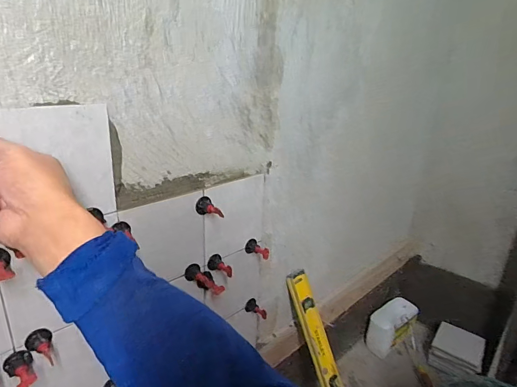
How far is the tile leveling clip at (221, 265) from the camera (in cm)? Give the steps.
Endpoints: (207, 263), (232, 273)
Physical size ~ 5.0 cm
Size in the image = sqrt((232 - 207)**2 + (273 - 263)**2) = 27 px
Focal length ~ 360 px
Distance = focal length * physical size / size in the image = 360 * 5.0 / 27 = 66.7 cm
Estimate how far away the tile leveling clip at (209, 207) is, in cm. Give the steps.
Endpoints: (202, 196), (222, 217)
Physical size ~ 4.8 cm
Size in the image = sqrt((222 - 202)**2 + (217 - 196)**2) = 29 px
Distance = focal length * physical size / size in the image = 360 * 4.8 / 29 = 59.6 cm
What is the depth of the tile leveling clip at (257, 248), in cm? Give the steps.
Endpoints: (245, 244), (269, 253)
Physical size ~ 5.2 cm
Size in the image = sqrt((269 - 245)**2 + (253 - 244)**2) = 26 px
Distance = focal length * physical size / size in the image = 360 * 5.2 / 26 = 72.0 cm
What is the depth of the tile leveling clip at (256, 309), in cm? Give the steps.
Endpoints: (245, 304), (267, 314)
Physical size ~ 5.2 cm
Size in the image = sqrt((267 - 245)**2 + (314 - 304)**2) = 24 px
Distance = focal length * physical size / size in the image = 360 * 5.2 / 24 = 78.0 cm
